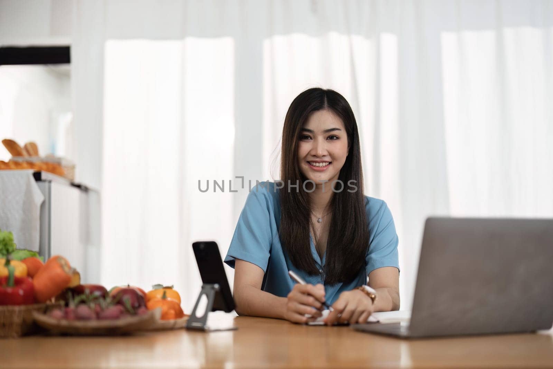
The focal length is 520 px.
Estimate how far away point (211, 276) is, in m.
1.134
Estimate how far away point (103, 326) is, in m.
0.923
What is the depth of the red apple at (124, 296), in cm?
103.5
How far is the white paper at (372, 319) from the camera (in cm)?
123.1
